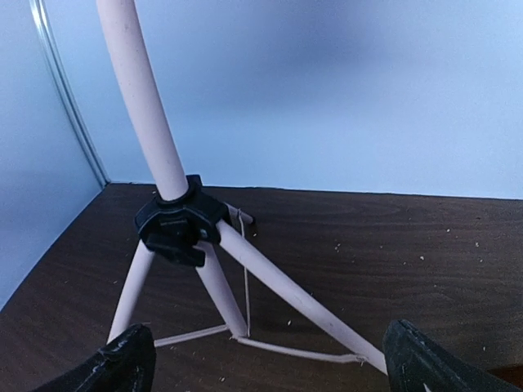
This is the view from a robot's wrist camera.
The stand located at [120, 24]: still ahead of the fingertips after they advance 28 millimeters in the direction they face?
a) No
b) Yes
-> b
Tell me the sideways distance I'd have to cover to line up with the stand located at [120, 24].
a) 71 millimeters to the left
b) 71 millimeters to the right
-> a
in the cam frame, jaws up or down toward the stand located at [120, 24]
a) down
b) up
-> b
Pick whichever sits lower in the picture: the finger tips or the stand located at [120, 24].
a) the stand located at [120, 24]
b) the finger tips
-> b
